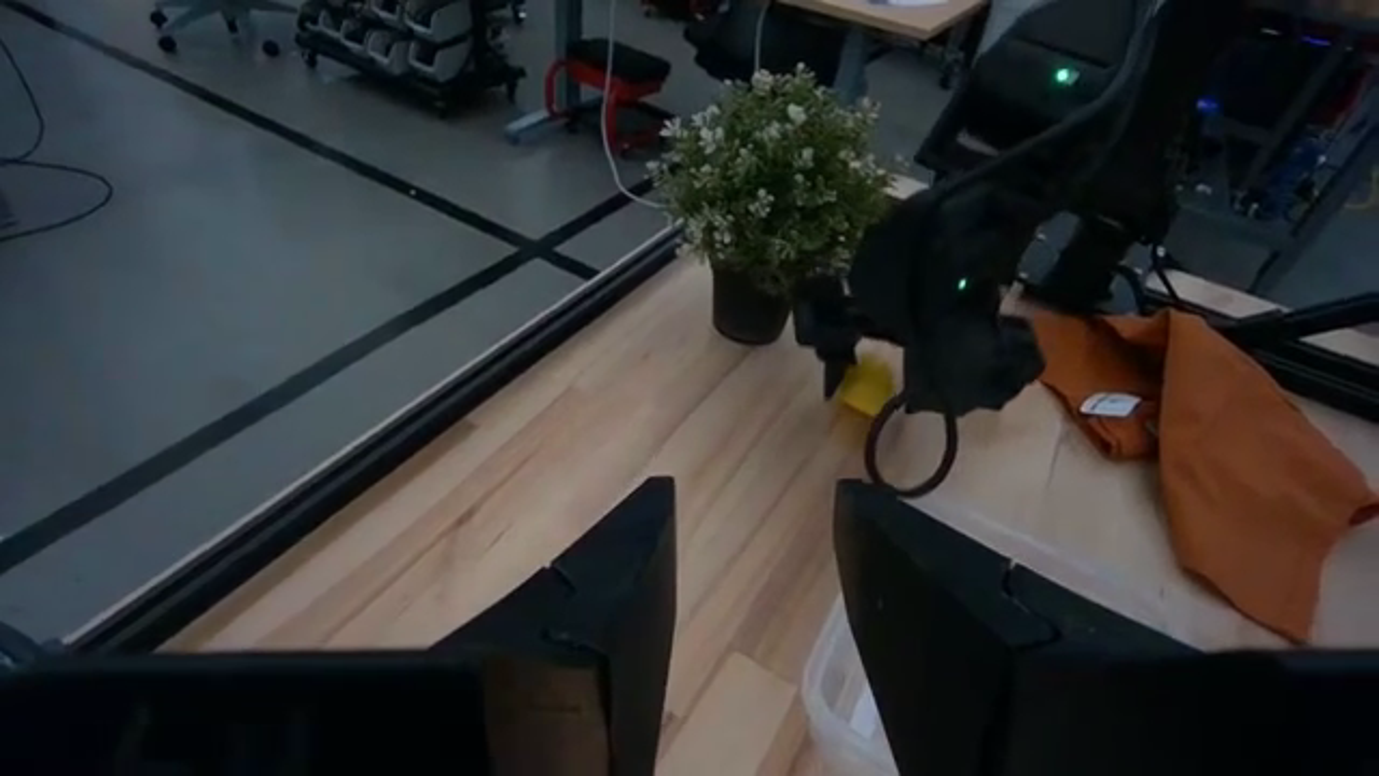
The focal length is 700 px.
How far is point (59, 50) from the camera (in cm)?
311.6
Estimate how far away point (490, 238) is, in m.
2.37
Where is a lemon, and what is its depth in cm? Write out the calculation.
Position in the image: (865, 386)
Edge pixels: (853, 412), (884, 358)
Size in the image = √((884 − 853)² + (412 − 358)²) = 62 px
Physical size ≈ 5.2 cm
Depth = focal length × physical size ÷ size in the image = 700 × 5.2 ÷ 62 = 58.7 cm
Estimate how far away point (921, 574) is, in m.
0.07
